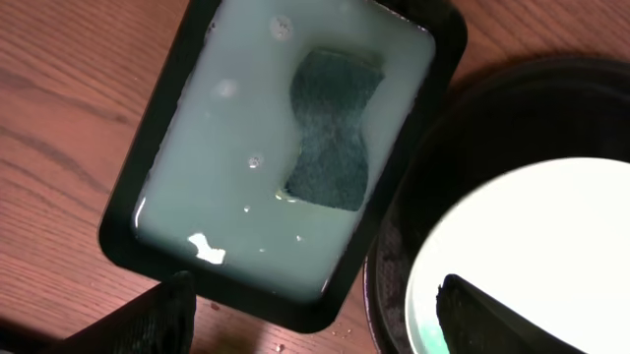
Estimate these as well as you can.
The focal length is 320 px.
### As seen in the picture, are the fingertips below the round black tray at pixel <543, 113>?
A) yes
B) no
A

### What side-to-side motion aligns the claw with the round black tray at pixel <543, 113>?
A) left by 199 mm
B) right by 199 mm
B

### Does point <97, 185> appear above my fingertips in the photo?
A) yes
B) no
A

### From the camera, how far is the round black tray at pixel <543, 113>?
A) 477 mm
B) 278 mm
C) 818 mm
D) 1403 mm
B

